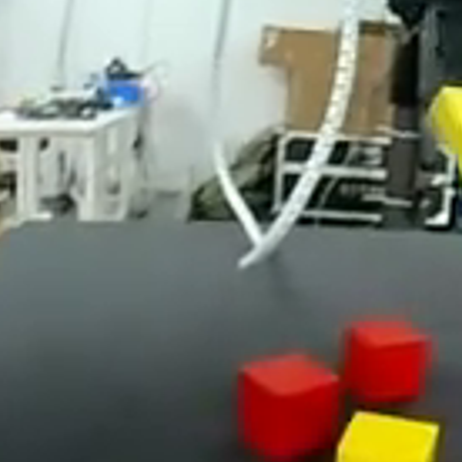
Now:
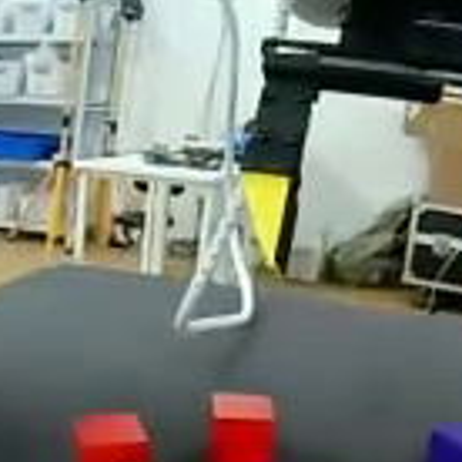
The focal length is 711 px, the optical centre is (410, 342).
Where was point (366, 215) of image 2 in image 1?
[229, 150]
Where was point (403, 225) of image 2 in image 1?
[268, 157]
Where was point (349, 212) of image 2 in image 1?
[211, 149]
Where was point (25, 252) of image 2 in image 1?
out of view
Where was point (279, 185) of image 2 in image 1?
out of view
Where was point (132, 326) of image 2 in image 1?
[153, 272]
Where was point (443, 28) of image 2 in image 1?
out of view
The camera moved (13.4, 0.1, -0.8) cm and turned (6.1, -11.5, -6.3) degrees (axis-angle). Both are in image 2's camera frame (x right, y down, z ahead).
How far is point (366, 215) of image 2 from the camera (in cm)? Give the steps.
In image 1: (229, 150)
Lens distortion: too large to triangulate
Estimated depth: about 426.8 cm
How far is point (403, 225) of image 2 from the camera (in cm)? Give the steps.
In image 1: (268, 157)
Lens distortion: too large to triangulate
Estimated depth: about 414.0 cm
